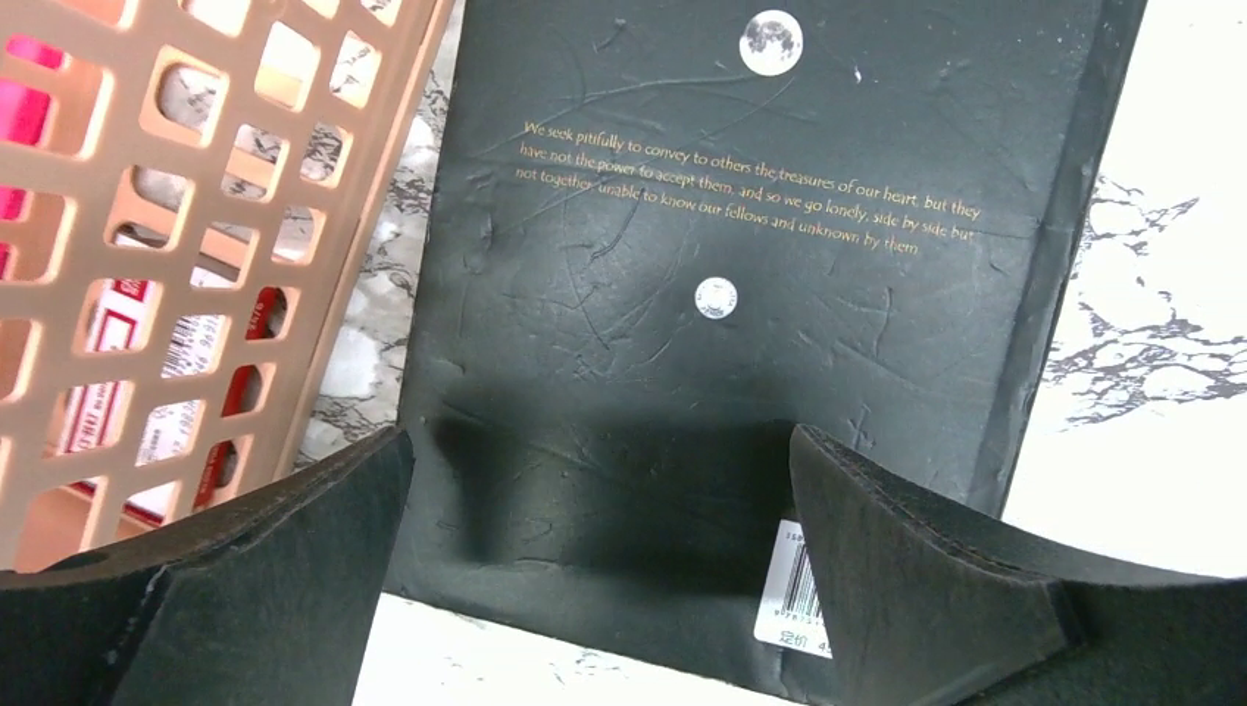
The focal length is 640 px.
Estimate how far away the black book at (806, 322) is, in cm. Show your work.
True span ≈ 14.9 cm
Edge pixels: (423, 258), (1041, 362)
Apparent span = √((1041 − 423)² + (362 − 258)²) = 627 px
Depth = focal length × true span / apparent span = 640 × 14.9 / 627 = 15.2 cm
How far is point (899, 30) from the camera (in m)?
0.142
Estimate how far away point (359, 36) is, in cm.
14.2
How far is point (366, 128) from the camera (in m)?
0.159
